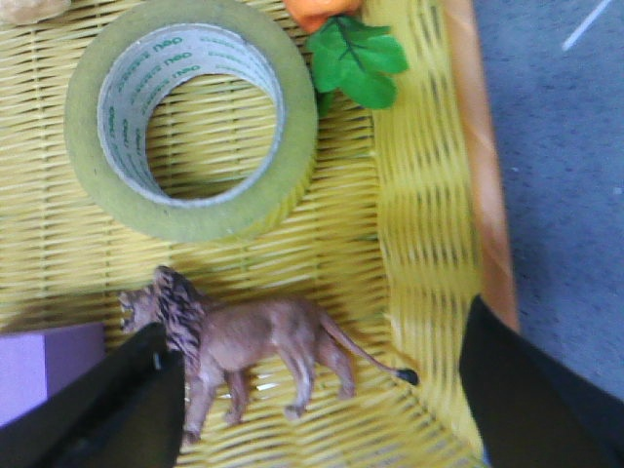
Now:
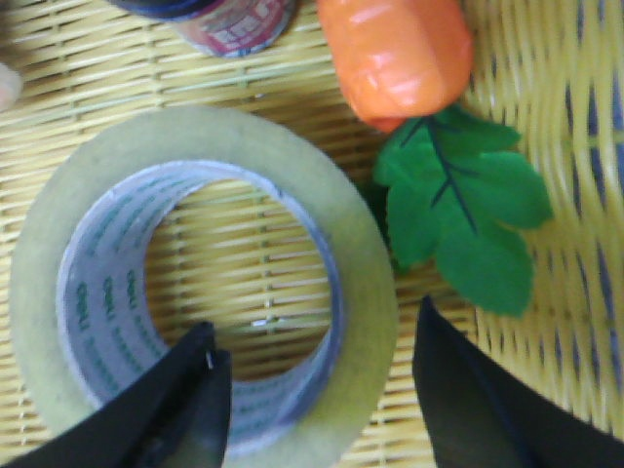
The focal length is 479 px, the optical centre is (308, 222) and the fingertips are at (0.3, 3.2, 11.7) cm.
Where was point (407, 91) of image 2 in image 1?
out of view
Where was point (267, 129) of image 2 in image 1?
[238, 5]
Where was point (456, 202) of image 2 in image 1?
[353, 59]
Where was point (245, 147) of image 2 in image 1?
[224, 15]
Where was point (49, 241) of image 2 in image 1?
[95, 71]
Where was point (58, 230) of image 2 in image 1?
[101, 64]
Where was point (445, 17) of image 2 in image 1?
out of view
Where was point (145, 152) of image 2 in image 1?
[162, 18]
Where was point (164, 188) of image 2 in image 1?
[167, 61]
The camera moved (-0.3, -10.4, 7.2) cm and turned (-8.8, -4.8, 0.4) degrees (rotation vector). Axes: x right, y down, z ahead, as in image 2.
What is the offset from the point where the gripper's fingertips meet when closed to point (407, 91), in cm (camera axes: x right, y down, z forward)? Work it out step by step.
In image 1: out of view, so can't triangulate
Depth ~ 13.8 cm
Right of the camera = (x - centre x) * depth / focal length = (407 - 308) * 13.8 / 479 = 2.9 cm
Down from the camera = (y - centre y) * depth / focal length = (91 - 222) * 13.8 / 479 = -3.8 cm
Offset = (right, down, depth) - fingertips = (2.9, -3.8, 13.8) - (0.3, 3.2, 11.7) = (2.6, -7.0, 2.1) cm
Is that point where the fingertips would close? no
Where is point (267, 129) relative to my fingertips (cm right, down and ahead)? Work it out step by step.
In image 1: (238, 5)
Lens distortion: small
Without the rotation = (238, 5) rotated by (8.8, 4.8, -0.4) degrees = (272, -88)
Shift in y = -88 - 129 = -217 px
Pixels from centre = -88 - 222 = -310 px
Depth = (focal length * move down - pixels from centre * move ahead) / shift = (479 * (-10.4) - (-310) * 7.2) / (-217) = (-4981.6 - (-2232)) / (-217) = -2749.6 / (-217) = 12.7 cm
Right of the camera = (x - centre x) * depth / focal length = (267 - 308) * 12.7 / 479 = -1.1 cm
Down from the camera = (y - centre y) * depth / focal length = (129 - 222) * 12.7 / 479 = -2.5 cm
Offset = (right, down, depth) - fingertips = (-1.1, -2.5, 12.7) - (0.3, 3.2, 11.7) = (-1.4, -5.7, 1.0) cm
Is that point where the fingertips would close? no
